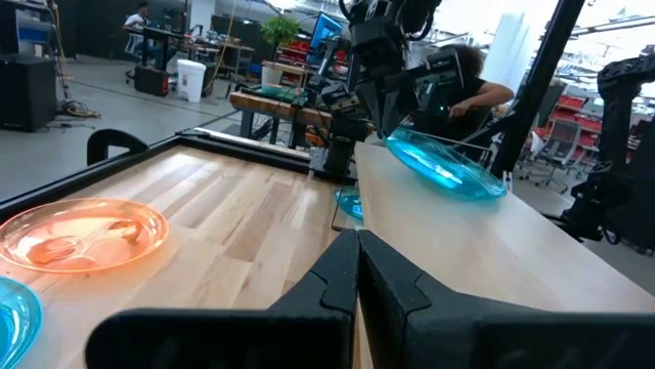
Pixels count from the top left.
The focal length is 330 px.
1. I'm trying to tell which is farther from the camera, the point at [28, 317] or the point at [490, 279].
The point at [28, 317]
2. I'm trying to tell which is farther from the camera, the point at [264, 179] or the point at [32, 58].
The point at [32, 58]
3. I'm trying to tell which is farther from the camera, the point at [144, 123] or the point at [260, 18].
The point at [260, 18]
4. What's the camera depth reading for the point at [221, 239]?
Roughly 0.451 m
